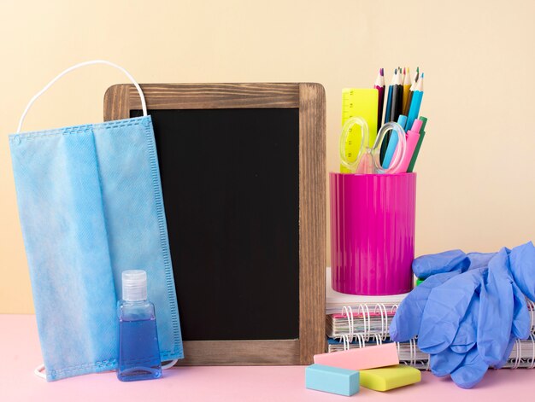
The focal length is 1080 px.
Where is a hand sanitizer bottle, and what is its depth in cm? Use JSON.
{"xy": [137, 330], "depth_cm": 75.5}
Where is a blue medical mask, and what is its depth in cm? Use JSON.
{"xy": [91, 235], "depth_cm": 76.8}
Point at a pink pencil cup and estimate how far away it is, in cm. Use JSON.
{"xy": [373, 232], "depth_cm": 81.4}
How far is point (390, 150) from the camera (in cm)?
81.1
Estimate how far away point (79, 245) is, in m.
0.77
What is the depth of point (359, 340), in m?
0.79
